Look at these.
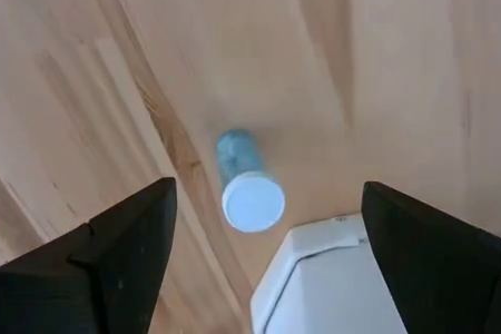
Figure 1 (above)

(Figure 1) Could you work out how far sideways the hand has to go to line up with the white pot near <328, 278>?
Right by 4.0 centimeters
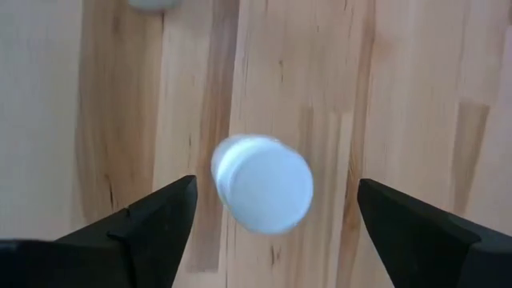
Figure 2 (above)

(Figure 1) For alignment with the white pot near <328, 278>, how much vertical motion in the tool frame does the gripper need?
Down by 9.3 centimeters
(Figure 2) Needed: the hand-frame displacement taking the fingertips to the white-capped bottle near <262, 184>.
Left by 0.8 centimeters, then up by 0.5 centimeters, then back by 0.2 centimeters
